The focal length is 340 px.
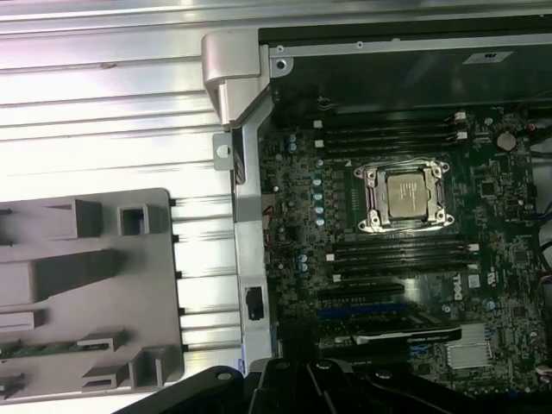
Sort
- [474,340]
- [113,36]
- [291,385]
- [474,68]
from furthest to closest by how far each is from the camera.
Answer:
[113,36], [474,340], [474,68], [291,385]

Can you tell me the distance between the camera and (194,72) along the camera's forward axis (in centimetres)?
37.8

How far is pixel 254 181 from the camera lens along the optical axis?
8.73 inches

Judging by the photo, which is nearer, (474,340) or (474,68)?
(474,68)

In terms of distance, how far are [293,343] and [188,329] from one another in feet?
0.831

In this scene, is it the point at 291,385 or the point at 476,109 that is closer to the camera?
the point at 291,385

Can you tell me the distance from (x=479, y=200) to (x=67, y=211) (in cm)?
43.9

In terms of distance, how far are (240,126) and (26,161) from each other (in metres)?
0.291

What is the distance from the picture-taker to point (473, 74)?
0.921ft

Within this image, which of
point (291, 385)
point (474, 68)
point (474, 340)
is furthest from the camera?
point (474, 340)

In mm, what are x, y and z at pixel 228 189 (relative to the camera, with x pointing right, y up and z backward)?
(-50, 25, -374)

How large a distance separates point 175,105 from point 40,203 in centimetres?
17.8

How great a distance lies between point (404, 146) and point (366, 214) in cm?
8.3

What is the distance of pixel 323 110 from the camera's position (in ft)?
1.144

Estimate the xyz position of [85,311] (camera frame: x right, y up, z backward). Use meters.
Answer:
(-0.200, -0.106, -0.360)

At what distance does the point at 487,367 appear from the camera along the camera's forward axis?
355mm

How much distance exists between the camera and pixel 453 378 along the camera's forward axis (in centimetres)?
35.5

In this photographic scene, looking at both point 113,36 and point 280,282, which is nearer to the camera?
point 280,282

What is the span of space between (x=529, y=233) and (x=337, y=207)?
0.686 feet

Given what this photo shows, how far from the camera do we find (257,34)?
0.209m

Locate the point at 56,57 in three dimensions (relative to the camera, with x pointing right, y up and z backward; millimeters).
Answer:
(-243, 173, -377)

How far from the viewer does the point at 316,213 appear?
1.169ft

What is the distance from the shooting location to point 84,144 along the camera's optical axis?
374 mm
